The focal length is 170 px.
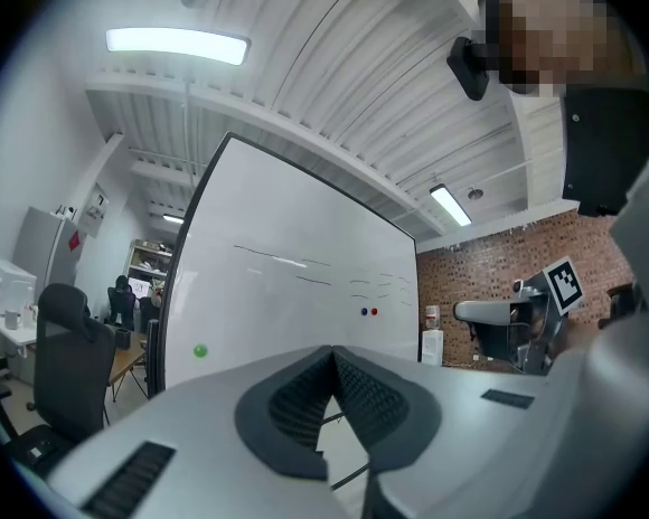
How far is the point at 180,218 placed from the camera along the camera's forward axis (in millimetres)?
2947

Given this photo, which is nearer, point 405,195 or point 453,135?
point 453,135

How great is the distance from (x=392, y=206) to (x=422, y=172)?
975 millimetres

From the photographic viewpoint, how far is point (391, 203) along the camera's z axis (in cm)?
293.3

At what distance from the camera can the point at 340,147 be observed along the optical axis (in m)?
1.880

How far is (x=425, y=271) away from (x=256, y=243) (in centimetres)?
401.5

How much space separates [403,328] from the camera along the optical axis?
0.884m

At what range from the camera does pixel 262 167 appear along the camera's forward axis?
535mm

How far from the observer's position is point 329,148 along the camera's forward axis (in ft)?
5.768

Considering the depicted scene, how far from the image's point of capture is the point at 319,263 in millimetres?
606

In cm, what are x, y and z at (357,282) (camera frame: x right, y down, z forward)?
(14.1, 9.9, 70.9)

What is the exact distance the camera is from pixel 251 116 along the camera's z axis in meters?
1.304

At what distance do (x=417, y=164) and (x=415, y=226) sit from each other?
5.800 ft

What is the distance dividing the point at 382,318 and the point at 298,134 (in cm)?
187.5

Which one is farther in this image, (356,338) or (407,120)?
(407,120)

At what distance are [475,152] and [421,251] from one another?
260.5 cm

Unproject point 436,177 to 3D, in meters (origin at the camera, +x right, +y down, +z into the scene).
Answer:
(1.692, -1.260, 2.113)

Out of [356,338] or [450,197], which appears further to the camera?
[450,197]

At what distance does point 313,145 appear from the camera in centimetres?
166.9

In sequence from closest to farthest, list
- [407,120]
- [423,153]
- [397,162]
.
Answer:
[407,120], [423,153], [397,162]

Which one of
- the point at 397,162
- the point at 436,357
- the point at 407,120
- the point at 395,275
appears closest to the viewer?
the point at 395,275

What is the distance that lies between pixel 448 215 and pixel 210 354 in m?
4.030

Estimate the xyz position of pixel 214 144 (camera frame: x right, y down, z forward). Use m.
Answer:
(-1.506, -1.552, 1.815)
